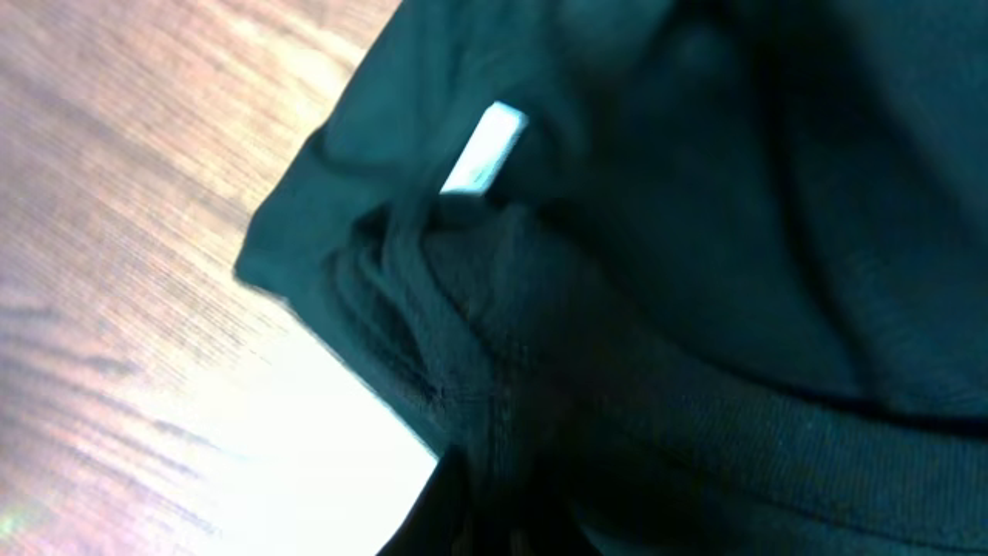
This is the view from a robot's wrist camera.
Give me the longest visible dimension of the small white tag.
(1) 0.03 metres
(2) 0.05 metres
1
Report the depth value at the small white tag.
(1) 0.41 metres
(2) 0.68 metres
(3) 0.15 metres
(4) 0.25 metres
3
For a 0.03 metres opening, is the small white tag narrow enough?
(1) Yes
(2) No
1
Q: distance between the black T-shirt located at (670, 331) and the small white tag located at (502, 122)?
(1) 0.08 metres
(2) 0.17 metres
1
